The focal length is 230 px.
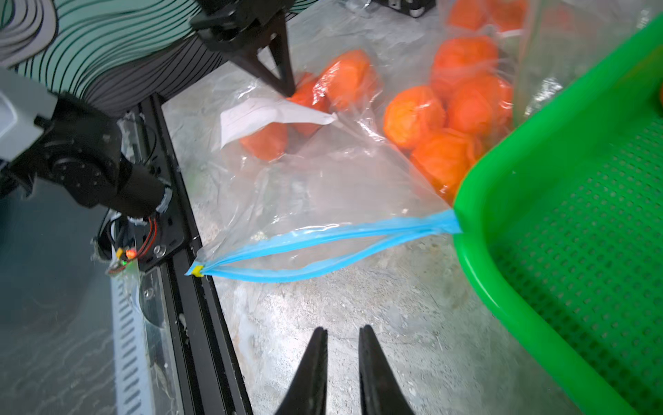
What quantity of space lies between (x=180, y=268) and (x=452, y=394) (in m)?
0.32

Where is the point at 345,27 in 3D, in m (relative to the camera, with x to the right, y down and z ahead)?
(0.015, -0.326, 0.457)

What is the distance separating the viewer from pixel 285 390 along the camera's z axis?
0.22 metres

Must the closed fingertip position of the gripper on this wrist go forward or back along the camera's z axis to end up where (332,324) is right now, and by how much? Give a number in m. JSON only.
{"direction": "forward", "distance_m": 0.136}

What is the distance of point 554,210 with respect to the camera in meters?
0.23

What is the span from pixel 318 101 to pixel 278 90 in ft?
0.17

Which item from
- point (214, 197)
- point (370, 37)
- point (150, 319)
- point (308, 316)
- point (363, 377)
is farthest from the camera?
point (370, 37)

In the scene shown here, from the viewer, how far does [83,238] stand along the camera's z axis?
36.9cm

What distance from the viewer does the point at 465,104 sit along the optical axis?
23.5 centimetres

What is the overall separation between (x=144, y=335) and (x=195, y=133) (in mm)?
301

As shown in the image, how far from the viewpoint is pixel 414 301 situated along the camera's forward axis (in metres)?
0.22

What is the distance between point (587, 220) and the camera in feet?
0.71

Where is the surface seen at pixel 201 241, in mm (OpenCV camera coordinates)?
(-182, 45, 310)

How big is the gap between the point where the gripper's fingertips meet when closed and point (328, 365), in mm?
150

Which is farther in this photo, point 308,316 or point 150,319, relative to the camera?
point 150,319

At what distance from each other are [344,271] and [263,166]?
0.19m

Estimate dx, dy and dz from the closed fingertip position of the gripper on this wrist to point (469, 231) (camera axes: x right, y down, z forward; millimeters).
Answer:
(83, -35, 54)

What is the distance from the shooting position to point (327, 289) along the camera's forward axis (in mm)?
247

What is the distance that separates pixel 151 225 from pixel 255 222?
0.507ft

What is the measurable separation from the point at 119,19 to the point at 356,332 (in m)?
0.64

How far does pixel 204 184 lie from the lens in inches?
14.03

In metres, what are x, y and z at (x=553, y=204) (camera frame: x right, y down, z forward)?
(0.212, -0.001, 0.229)

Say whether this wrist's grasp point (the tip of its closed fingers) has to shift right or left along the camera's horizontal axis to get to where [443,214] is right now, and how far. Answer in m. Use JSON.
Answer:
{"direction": "right", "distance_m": 0.066}

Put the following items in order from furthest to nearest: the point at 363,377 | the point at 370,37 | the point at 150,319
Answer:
the point at 370,37
the point at 150,319
the point at 363,377

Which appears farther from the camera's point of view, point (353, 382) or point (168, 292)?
point (168, 292)

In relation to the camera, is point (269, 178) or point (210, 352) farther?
point (269, 178)

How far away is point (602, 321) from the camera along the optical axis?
184mm
